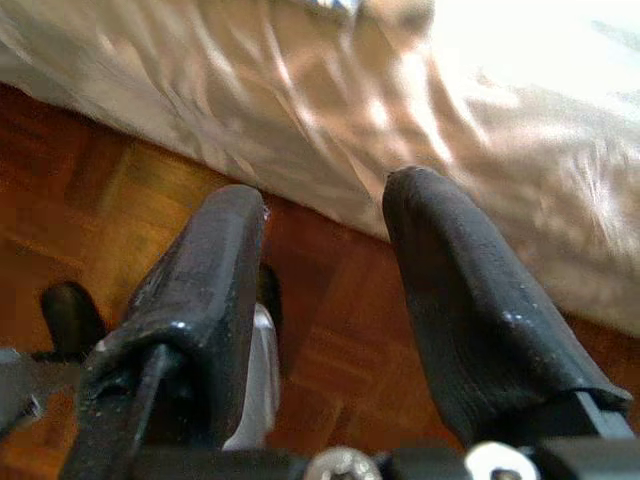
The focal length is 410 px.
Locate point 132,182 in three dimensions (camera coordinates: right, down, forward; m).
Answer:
(-0.305, -0.083, 0.657)

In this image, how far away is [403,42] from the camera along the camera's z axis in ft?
0.79

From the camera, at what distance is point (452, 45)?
0.795 ft

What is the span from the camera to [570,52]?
0.804ft

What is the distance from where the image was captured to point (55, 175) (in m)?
0.65

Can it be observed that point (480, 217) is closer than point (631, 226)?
Yes

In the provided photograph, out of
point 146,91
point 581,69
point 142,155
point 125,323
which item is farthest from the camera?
point 142,155

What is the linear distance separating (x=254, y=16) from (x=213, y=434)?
23.7 centimetres

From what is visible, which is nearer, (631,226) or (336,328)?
(631,226)

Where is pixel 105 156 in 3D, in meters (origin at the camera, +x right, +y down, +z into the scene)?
(-0.348, -0.126, 0.654)

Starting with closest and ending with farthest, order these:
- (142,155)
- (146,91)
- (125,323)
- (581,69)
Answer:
(125,323) < (581,69) < (146,91) < (142,155)

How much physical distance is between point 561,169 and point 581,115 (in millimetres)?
34

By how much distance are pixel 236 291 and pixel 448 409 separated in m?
0.04

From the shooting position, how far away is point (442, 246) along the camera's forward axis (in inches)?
2.71

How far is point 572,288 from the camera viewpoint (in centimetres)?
34.4

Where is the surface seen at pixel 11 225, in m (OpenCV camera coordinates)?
(-0.502, -0.012, 0.653)

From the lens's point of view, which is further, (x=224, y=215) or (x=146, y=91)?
(x=146, y=91)

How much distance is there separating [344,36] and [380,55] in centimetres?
2.4

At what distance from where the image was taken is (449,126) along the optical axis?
252 millimetres

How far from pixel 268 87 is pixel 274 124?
0.03 m

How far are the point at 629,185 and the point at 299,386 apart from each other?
578 millimetres

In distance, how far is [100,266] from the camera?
2.172 feet

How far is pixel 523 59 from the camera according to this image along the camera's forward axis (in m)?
0.24
